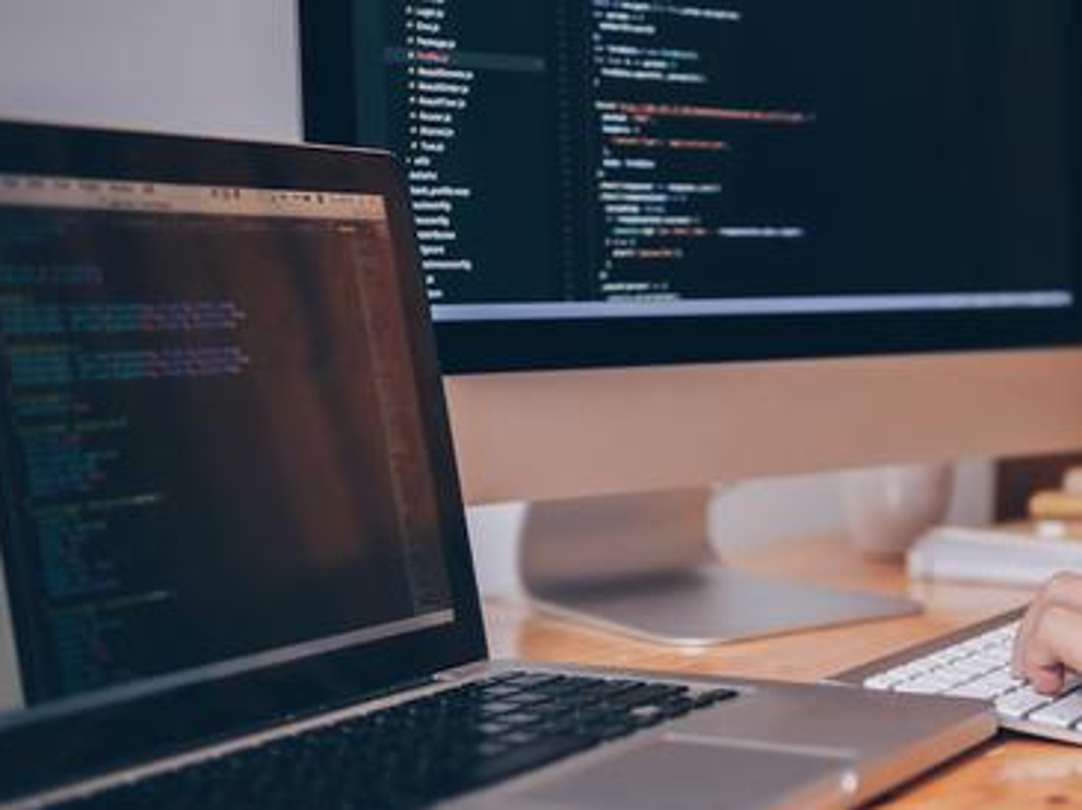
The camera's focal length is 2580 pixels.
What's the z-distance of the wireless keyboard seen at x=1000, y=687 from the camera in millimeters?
1052
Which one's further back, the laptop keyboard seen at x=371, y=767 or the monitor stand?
monitor stand
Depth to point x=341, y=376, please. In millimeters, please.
1037
